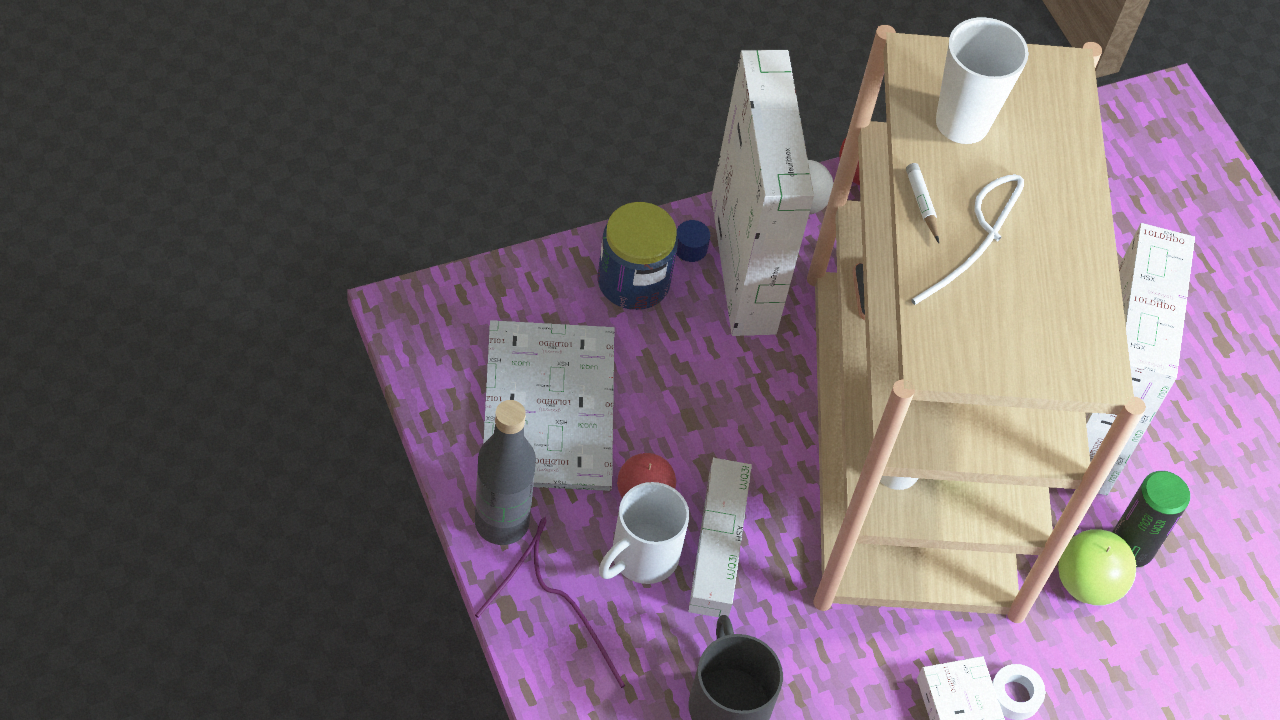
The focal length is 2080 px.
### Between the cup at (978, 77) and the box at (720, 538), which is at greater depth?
the box

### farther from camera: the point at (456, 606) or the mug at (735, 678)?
the point at (456, 606)

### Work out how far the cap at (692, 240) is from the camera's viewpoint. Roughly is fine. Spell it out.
two hundred forty-seven centimetres

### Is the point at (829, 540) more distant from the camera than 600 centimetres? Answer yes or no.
no

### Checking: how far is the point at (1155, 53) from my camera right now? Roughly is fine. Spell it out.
three hundred sixty-one centimetres

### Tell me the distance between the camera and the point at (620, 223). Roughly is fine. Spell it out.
two hundred thirty-eight centimetres

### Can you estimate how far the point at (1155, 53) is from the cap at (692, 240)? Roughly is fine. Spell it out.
one hundred forty-six centimetres

